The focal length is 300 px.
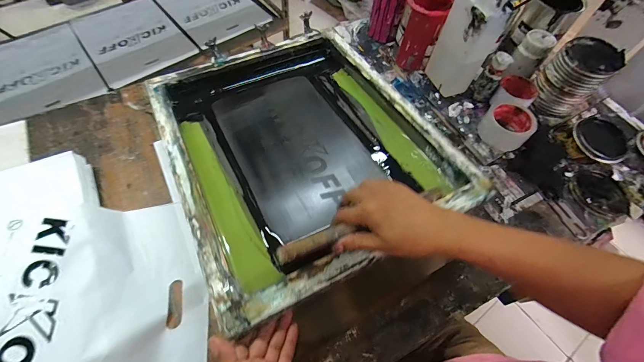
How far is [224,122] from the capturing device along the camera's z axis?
628 mm

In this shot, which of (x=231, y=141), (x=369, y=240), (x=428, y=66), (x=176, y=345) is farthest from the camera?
(x=428, y=66)

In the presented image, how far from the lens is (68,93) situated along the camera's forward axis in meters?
1.164

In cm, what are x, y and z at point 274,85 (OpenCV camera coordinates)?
(-11.3, -22.7, 70.5)

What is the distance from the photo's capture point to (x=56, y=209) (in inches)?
19.09

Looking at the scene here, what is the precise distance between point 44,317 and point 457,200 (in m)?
0.610

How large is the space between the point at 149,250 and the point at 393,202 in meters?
0.414

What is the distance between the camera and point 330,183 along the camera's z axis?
0.538 meters

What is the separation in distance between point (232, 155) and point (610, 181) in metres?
0.769

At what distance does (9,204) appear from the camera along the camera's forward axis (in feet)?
1.531

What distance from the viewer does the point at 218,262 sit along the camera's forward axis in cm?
41.7

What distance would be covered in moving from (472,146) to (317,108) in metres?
0.339

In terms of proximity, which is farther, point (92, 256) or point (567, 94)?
point (567, 94)

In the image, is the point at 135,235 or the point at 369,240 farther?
the point at 135,235

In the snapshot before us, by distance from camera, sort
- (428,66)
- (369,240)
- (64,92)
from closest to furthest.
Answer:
1. (369,240)
2. (428,66)
3. (64,92)

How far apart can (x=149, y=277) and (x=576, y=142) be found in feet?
2.777

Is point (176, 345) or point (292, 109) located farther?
point (292, 109)

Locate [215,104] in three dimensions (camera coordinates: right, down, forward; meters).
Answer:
(-0.236, -0.168, 0.658)

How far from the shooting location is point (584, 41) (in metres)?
0.601

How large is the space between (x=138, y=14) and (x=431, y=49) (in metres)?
1.429

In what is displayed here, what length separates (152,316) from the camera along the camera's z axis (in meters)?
0.450

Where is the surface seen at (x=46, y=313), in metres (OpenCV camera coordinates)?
(-0.372, 0.179, 0.402)

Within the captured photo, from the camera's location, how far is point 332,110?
2.115 feet
